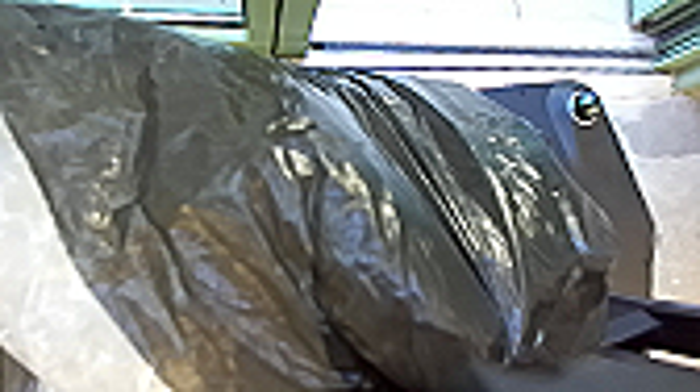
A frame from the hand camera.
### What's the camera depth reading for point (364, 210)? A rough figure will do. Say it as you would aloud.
Thirteen centimetres

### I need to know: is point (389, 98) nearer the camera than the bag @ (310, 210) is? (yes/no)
No

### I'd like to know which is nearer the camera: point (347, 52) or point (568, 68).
Point (347, 52)

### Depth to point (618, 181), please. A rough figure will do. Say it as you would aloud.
Fifty-seven centimetres

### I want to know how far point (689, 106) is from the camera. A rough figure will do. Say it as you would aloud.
Ninety-six centimetres

